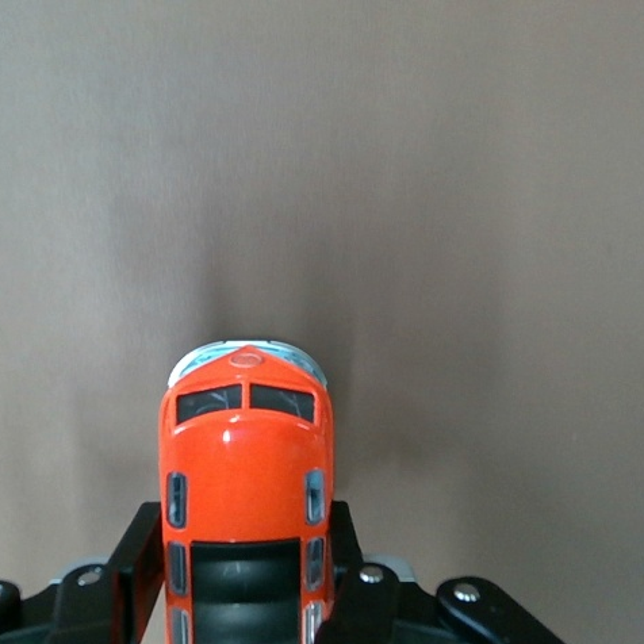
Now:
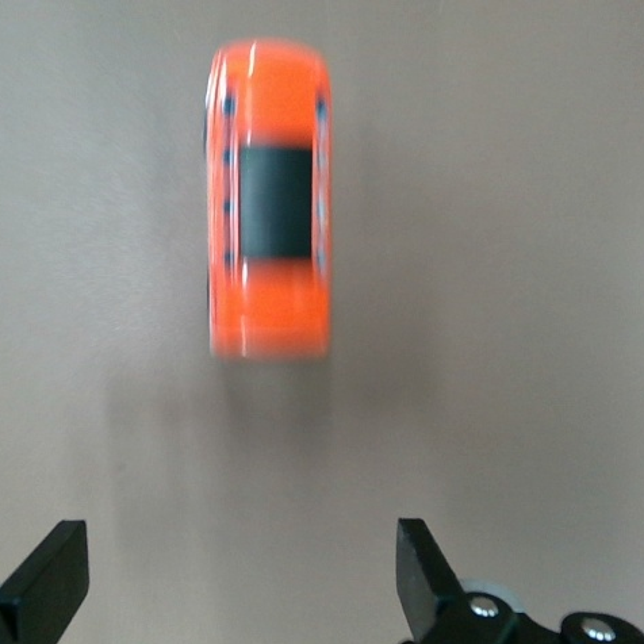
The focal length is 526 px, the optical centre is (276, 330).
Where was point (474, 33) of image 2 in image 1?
[614, 514]
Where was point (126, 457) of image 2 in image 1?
out of view
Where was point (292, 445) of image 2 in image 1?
out of view
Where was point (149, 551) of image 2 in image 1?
out of view
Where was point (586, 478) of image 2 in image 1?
out of view
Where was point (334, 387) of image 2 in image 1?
out of view
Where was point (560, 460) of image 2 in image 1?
out of view
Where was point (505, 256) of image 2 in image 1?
out of view
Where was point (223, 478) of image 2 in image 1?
out of view
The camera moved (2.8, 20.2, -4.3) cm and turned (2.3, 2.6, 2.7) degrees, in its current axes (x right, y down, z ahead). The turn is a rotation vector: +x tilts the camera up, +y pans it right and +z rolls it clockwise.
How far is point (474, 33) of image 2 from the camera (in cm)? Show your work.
In image 1: (614, 514)
Lens distortion: small
With the camera's turn undone = (614, 514) rotated by (-2.3, -2.6, -2.7) degrees = (594, 517)
Disparity in y = 517 − 33 = 484 px
Pixels from centre = 517 − 330 = 187 px
Depth = (focal length × move down − pixels from centre × move ahead) ÷ disparity = (526 × 20.2 − 187 × (-4.3)) ÷ 484 = (10625.2 − (-804.1)) ÷ 484 = 11429.3 ÷ 484 = 23.6 cm
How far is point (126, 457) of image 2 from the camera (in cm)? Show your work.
In image 1: out of view, so can't triangulate
Depth ≈ 23.1 cm
